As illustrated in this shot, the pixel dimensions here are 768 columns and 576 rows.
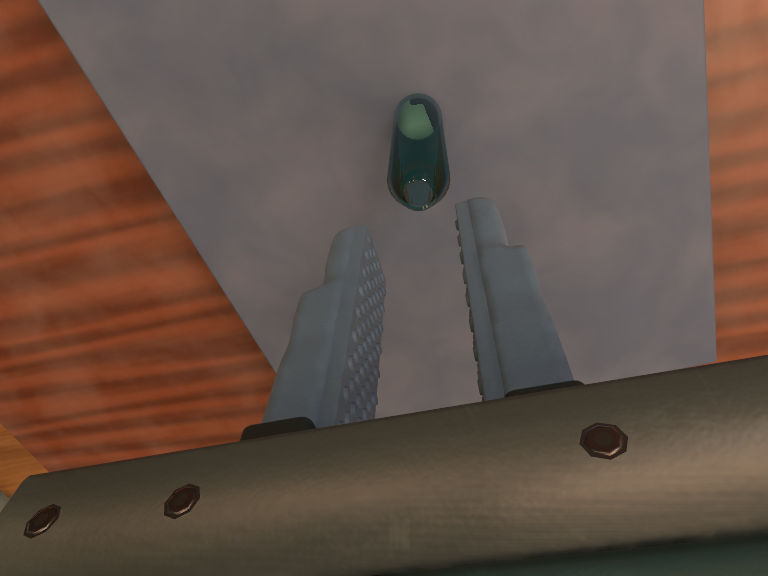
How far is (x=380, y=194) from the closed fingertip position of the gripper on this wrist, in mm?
121

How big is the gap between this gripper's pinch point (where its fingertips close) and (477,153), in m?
0.118

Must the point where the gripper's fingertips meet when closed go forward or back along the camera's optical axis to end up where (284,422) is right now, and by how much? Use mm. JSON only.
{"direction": "back", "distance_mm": 66}

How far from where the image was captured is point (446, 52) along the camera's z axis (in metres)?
0.229

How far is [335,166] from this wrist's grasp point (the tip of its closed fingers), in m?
0.122

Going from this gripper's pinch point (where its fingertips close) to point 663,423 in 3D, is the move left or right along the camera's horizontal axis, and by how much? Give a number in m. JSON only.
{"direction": "right", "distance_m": 0.020}

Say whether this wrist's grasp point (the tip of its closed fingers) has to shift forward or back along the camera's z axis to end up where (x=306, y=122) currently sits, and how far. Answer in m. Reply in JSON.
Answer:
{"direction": "forward", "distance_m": 0.097}

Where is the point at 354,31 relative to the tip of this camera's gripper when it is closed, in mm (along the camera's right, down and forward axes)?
(-22, -96, 74)

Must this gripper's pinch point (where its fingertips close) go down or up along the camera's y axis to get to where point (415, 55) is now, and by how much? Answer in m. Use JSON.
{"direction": "up", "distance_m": 0.088}

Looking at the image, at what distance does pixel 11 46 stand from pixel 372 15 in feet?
0.602

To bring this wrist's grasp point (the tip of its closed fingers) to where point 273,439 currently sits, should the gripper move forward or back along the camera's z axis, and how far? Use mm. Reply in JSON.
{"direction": "back", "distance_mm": 81}

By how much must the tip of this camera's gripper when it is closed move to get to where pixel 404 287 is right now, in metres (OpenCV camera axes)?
(0.002, 0.012, 0.146)

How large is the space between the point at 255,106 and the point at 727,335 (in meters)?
0.316

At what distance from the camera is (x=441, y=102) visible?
0.789 ft

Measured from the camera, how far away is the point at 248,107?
0.246 meters

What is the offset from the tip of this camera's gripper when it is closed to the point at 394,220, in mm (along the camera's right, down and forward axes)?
(-4, -22, 123)

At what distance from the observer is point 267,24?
226 mm

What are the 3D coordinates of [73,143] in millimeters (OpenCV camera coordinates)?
(-169, -78, 289)

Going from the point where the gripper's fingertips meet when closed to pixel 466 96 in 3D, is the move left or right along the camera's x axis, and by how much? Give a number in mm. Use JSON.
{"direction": "right", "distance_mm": 27}

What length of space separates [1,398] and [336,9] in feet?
1.264
